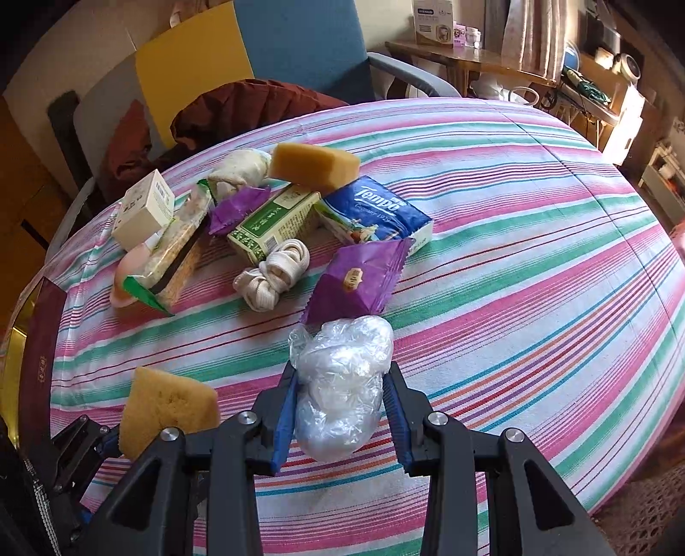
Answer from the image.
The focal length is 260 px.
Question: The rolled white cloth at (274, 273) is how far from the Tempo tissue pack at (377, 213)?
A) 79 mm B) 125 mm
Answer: A) 79 mm

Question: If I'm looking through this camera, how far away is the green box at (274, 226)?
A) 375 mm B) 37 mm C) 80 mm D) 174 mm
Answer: D) 174 mm

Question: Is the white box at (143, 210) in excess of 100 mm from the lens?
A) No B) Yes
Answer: B) Yes

